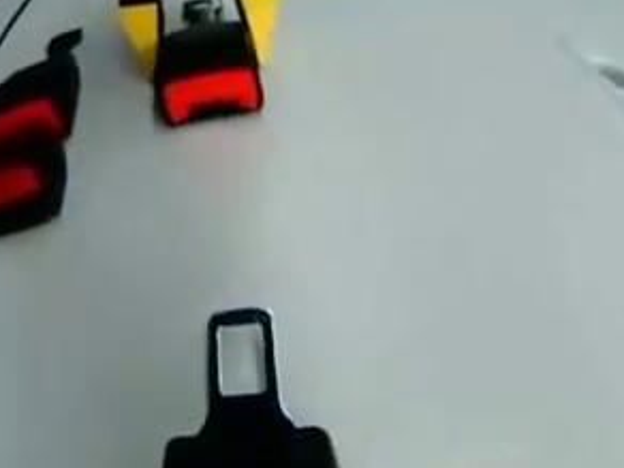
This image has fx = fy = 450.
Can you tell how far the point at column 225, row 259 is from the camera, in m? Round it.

The camera is 0.17 m from the point at column 225, row 259.

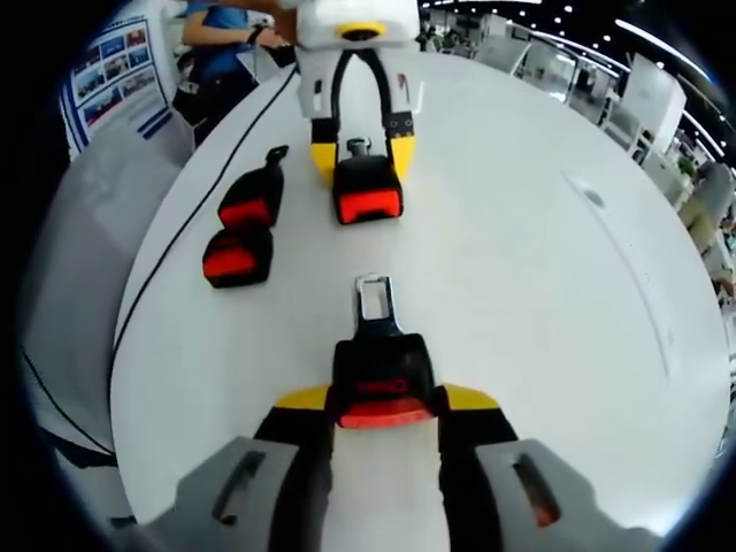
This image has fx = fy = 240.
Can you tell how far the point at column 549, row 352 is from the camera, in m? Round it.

The camera is 0.13 m from the point at column 549, row 352.

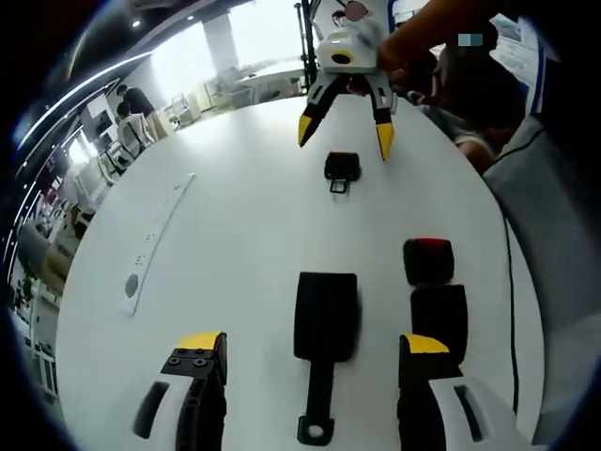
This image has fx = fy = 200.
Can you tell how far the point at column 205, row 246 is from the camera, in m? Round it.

The camera is 0.24 m from the point at column 205, row 246.

